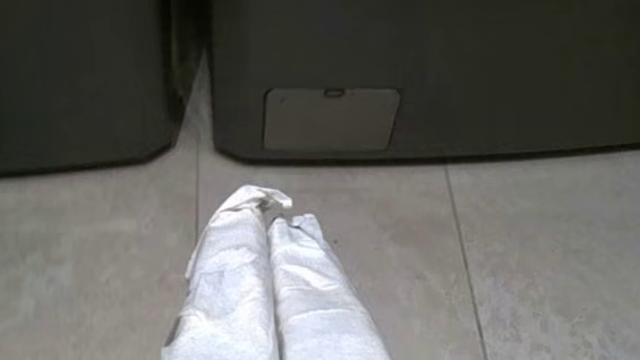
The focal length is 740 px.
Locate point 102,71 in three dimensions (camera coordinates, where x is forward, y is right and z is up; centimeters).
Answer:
(87.1, -26.0, 12.9)

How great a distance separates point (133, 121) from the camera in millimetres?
945

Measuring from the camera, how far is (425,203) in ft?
3.365

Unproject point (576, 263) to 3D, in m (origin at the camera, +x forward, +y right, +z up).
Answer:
(0.993, 0.315, -0.108)

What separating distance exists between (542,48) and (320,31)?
0.852 feet

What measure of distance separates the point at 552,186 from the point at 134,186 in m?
0.563

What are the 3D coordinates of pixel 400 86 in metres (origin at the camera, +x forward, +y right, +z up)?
(0.931, 0.089, 0.109)

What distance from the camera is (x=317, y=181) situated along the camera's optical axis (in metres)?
1.028

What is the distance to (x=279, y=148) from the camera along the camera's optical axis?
99.6cm

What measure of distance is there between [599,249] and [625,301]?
77 mm

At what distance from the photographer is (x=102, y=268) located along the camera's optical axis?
913 mm

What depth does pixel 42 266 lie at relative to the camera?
907mm

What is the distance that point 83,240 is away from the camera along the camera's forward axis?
0.933 metres

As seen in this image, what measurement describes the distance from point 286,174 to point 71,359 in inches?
14.91

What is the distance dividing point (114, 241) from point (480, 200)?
486 mm

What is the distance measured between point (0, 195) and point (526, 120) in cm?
69.9

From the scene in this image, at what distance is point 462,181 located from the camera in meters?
1.055

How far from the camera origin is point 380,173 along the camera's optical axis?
41.22 inches
